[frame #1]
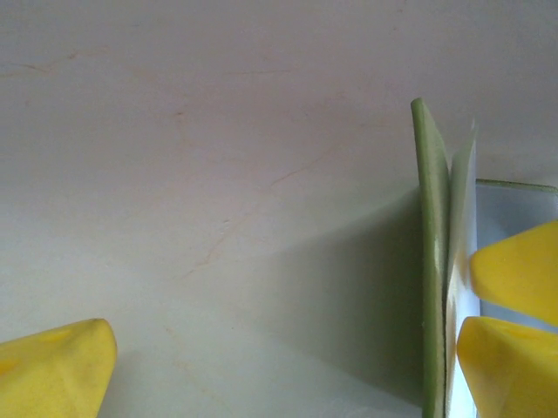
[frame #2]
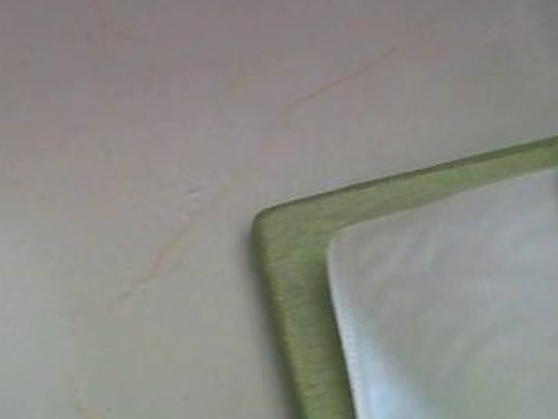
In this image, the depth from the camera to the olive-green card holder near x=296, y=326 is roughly 0.130 m.
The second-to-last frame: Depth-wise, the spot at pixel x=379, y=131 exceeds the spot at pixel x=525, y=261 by 0.061 m.
